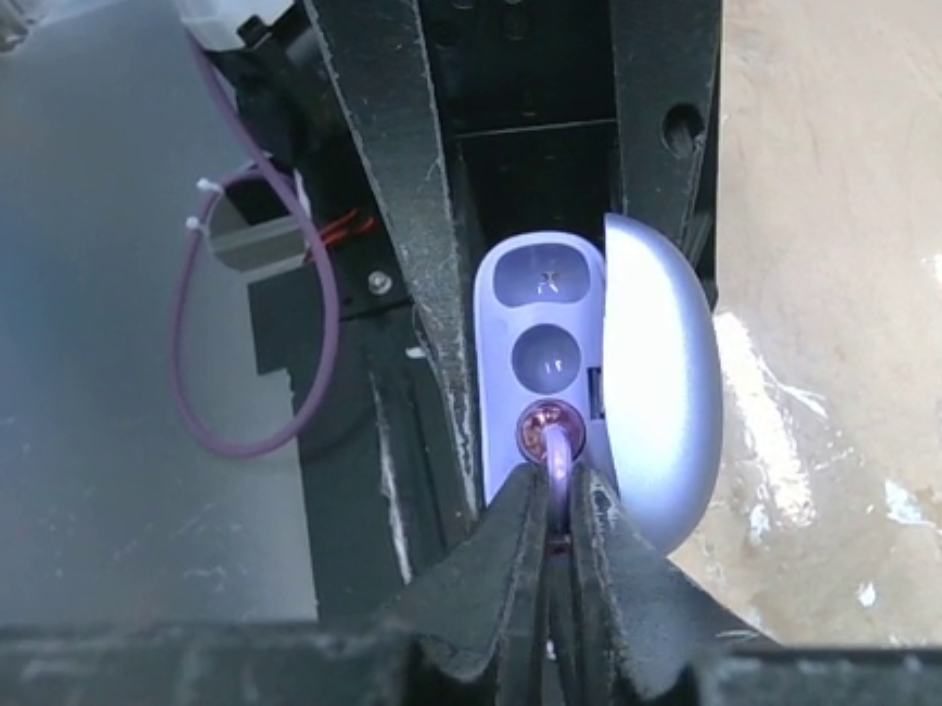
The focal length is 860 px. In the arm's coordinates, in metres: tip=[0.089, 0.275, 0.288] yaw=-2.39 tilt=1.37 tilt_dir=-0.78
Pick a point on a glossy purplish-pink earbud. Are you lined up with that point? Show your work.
Glossy purplish-pink earbud: at (552, 426)
Going straight down, the gripper lands at: (657, 697)
Offset right in the picture: about -0.003 m
Offset up in the picture: about 0.015 m
Picture right, in the arm's axes = (cos(yaw), sin(yaw)) = (cos(-2.39), sin(-2.39)) = (-0.731, -0.683)
Picture up, in the arm's axes = (-sin(yaw), cos(yaw)) = (0.683, -0.731)
Move = offset right * picture right + offset up * picture up = -0.003 * (-0.731, -0.683) + 0.015 * (0.683, -0.731) = (0.012, -0.009) m
Target = tip + move = (0.089, 0.275) + (0.012, -0.009) = (0.101, 0.266) m
Distance to move = sqrt(0.012^2 + (-0.009)^2) = 0.015 m
Lined up (within 0.02 m)? 0.015 < 0.02, so yes
